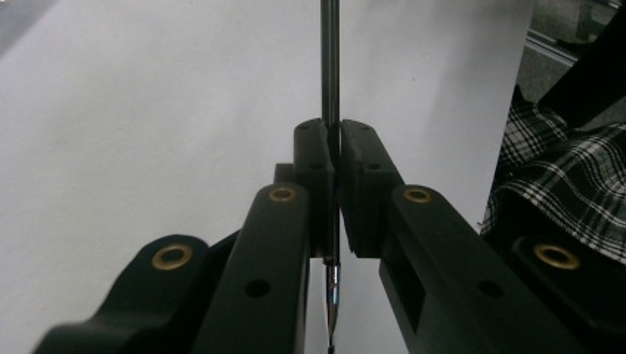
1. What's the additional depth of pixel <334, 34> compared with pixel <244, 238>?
37 mm
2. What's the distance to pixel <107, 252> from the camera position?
151 mm
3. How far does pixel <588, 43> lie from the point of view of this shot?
1151 mm
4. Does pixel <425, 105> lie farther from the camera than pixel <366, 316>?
yes
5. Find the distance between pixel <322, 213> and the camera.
88 mm
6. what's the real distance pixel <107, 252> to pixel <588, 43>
1570 mm
